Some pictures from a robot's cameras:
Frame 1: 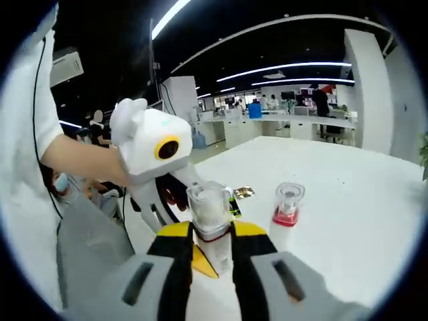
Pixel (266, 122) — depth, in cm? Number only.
292.6
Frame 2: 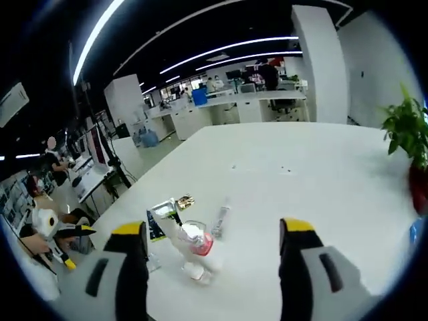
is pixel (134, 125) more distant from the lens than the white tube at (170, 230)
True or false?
true
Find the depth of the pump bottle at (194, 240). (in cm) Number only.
17.6
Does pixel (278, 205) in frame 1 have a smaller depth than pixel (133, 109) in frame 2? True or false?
true
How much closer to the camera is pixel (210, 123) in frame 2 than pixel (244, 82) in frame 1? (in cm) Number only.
198.2
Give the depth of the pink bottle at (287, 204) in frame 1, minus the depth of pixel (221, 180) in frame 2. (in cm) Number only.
-37.2
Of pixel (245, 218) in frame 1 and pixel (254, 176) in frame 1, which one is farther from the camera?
pixel (254, 176) in frame 1
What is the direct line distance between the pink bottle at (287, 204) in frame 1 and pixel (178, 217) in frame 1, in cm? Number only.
31.7
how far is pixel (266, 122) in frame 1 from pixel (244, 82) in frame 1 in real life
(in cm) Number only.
307.0
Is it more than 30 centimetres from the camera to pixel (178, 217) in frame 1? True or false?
true
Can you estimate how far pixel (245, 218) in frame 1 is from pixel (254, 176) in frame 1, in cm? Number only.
23.2
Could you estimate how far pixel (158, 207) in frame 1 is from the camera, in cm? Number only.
13.2
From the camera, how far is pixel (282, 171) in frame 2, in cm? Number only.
47.7
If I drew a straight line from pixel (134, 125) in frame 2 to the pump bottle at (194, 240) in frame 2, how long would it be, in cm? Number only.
442.3
